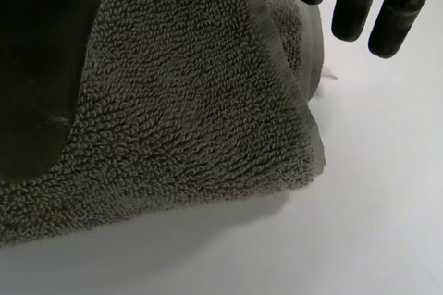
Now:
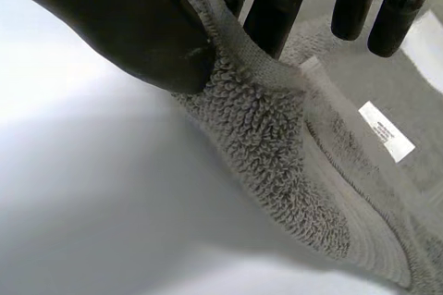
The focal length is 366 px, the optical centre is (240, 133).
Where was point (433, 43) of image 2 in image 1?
out of view
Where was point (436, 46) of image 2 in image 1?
out of view
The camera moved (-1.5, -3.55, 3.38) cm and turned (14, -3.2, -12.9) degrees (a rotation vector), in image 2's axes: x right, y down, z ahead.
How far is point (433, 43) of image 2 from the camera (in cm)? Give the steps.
Match in image 1: out of view, so can't triangulate
Estimated depth ≈ 55.4 cm
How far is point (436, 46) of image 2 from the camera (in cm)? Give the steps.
Match in image 1: out of view, so can't triangulate
Estimated depth ≈ 55.9 cm
